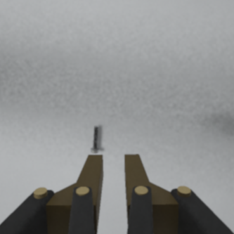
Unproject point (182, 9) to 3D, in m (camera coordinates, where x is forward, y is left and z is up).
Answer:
(0.187, -0.055, 0.090)

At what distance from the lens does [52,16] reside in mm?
188

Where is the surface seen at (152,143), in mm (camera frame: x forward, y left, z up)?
(223, -34, -24)

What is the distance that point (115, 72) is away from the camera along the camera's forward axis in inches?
7.99

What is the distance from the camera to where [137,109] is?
213mm

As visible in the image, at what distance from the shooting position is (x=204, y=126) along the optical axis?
218mm

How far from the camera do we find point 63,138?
0.725ft

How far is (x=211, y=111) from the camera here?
214mm

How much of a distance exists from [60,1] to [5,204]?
202 millimetres

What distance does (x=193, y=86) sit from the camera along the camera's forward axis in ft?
0.680

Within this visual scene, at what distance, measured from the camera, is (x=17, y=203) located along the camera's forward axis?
241 mm

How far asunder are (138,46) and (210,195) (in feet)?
0.531

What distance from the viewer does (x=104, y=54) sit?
0.198 meters

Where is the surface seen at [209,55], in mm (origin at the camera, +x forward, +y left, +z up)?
(199, -81, 54)
